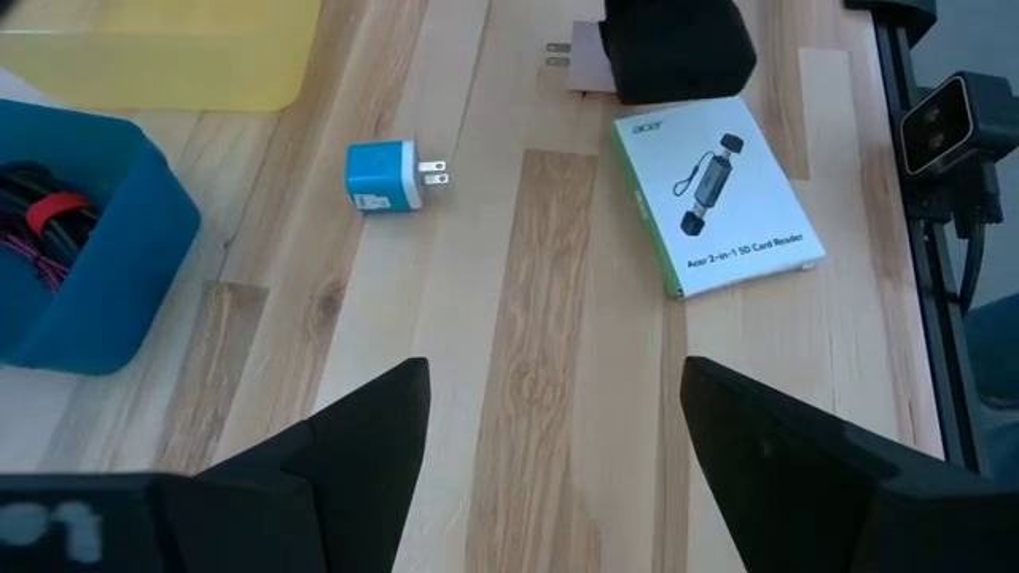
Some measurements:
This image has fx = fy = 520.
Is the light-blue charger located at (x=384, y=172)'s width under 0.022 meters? No.
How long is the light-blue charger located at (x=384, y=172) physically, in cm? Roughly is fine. Approximately 6 centimeters.
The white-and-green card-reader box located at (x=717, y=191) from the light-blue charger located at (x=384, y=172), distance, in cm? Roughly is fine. Approximately 19 centimeters.
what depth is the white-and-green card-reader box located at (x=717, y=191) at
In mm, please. Approximately 300 millimeters.
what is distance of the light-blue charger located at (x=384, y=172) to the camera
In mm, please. Approximately 285 millimeters.
